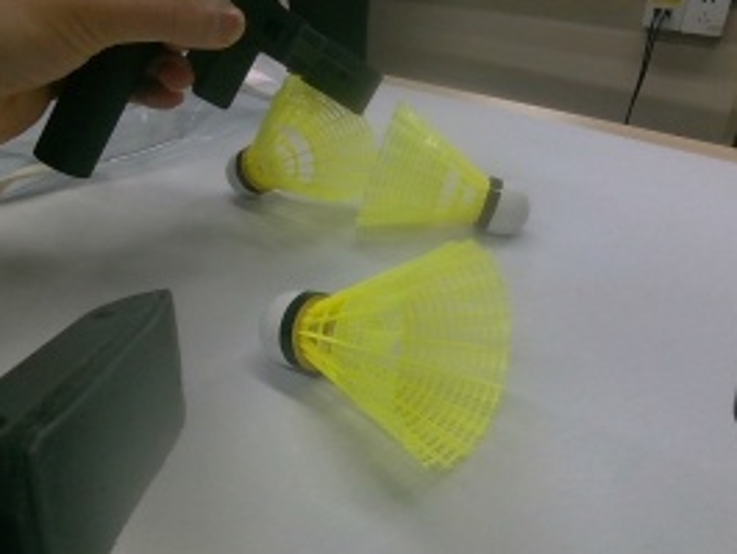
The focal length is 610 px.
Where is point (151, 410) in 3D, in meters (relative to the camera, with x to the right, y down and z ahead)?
(-0.028, 0.017, 0.080)

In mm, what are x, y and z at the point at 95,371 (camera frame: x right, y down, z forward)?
(-29, 10, 67)

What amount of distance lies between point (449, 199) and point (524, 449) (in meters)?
0.138

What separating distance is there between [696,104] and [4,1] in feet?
4.916

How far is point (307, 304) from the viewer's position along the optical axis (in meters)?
0.200

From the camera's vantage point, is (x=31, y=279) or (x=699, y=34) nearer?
(x=31, y=279)

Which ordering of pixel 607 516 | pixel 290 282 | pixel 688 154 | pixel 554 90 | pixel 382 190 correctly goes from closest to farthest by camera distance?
pixel 607 516
pixel 290 282
pixel 382 190
pixel 688 154
pixel 554 90

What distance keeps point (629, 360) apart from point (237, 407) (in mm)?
139

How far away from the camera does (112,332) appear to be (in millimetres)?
74

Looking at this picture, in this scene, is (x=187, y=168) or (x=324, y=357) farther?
(x=187, y=168)

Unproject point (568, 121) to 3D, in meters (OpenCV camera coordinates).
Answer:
(0.183, -0.142, 0.540)

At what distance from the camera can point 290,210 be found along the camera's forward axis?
1.063 ft

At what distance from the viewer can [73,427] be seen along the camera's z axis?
62 mm

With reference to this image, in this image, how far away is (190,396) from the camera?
8.03 inches

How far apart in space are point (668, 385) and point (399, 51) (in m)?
1.714

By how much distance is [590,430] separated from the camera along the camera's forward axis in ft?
0.615

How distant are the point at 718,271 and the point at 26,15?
0.973ft

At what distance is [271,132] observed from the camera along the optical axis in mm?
303

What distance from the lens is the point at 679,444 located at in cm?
18.2

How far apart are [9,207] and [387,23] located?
5.277 feet

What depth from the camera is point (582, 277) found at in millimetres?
266

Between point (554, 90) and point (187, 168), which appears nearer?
point (187, 168)

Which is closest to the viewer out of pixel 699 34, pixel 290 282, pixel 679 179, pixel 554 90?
pixel 290 282
